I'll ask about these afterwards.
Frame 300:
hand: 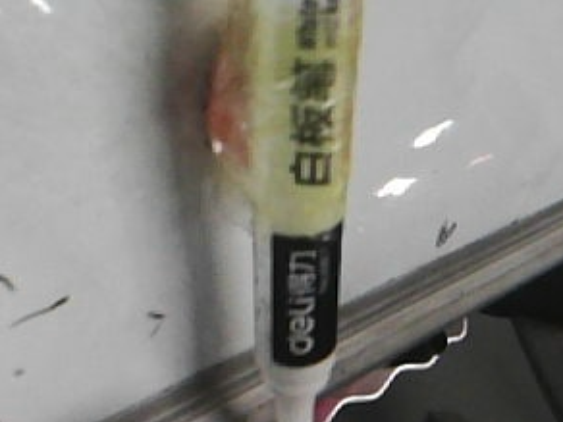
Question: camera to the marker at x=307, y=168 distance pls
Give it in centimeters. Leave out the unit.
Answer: 17.1

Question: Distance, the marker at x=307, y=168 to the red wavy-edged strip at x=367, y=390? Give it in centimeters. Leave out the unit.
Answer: 8.8

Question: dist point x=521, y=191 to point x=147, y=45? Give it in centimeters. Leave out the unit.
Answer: 15.4

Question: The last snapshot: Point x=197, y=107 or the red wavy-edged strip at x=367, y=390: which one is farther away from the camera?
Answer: red wavy-edged strip at x=367, y=390

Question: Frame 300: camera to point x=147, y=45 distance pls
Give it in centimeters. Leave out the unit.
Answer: 16.4

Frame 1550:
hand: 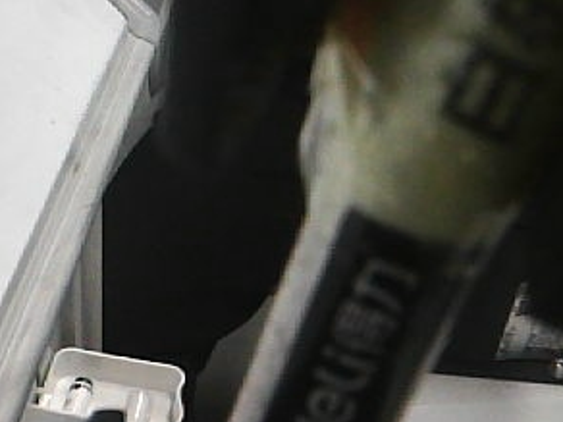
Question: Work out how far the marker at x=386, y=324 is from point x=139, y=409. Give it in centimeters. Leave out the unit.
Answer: 51.8

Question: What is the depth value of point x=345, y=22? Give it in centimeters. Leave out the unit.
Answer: 6.4

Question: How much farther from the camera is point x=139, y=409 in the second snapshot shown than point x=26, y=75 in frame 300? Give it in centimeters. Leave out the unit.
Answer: 42.2

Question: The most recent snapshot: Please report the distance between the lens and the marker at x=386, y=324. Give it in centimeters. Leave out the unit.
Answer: 7.2

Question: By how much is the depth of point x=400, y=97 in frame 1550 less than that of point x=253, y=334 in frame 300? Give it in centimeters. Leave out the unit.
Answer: 14.9

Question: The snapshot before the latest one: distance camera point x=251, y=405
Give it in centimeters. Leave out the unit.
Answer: 21.5

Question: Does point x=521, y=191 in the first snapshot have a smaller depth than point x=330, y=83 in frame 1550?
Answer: No.

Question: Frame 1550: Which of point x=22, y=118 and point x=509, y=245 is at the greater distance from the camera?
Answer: point x=22, y=118

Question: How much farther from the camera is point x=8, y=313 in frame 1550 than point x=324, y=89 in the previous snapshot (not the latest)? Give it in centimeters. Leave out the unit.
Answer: 14.0

